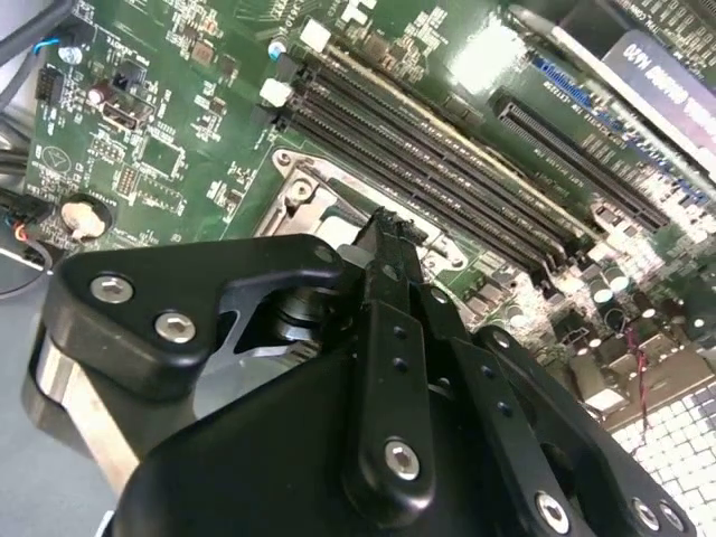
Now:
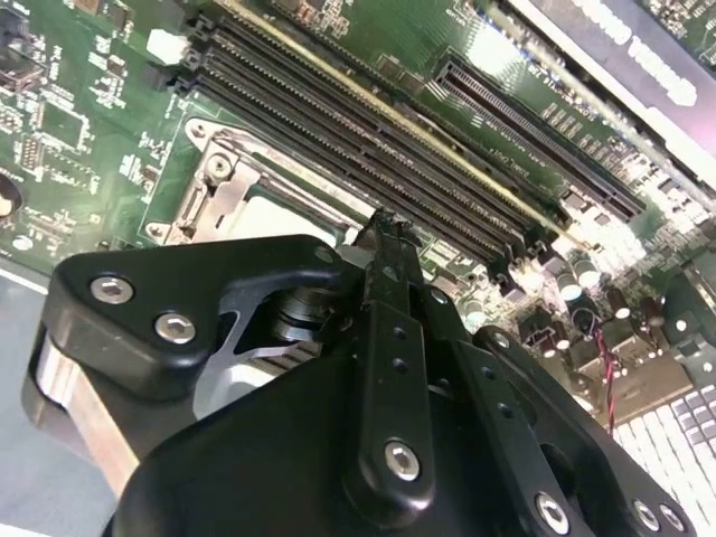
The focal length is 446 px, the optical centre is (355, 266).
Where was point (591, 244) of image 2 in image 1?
[620, 253]
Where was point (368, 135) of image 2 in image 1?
[433, 162]
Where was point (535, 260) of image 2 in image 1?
[574, 267]
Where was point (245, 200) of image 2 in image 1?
[321, 220]
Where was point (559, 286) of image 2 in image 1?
[592, 291]
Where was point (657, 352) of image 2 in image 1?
[679, 348]
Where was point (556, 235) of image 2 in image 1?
[592, 246]
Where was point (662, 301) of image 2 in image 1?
[681, 302]
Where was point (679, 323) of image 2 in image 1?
[697, 321]
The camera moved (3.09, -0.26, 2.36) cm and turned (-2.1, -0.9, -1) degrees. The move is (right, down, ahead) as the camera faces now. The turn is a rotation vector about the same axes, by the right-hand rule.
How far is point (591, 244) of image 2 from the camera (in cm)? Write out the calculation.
In image 1: (620, 253)
Lens distortion: small
With the camera's turn undone = (620, 253) rotated by (2.1, 0.9, 1) degrees = (630, 241)
Shift in x = 630 − 591 = 39 px
Pixels from centre = 630 − 355 = 275 px
Depth = (focal length × move right − pixels from centre × move ahead) / shift = (446 × 3.09 − 275 × 2.36) / 39 = (1378.14 − 649) / 39 = 729.14 / 39 = 18.7 cm
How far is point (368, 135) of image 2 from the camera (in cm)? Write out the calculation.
In image 1: (433, 162)
Lens distortion: small
With the camera's turn undone = (433, 162) rotated by (2.1, 0.9, 1) degrees = (443, 146)
Shift in x = 443 − 368 = 75 px
Pixels from centre = 443 − 355 = 88 px
Depth = (focal length × move right − pixels from centre × move ahead) / shift = (446 × 3.09 − 88 × 2.36) / 75 = (1378.14 − 207.68) / 75 = 1170.46 / 75 = 15.6 cm
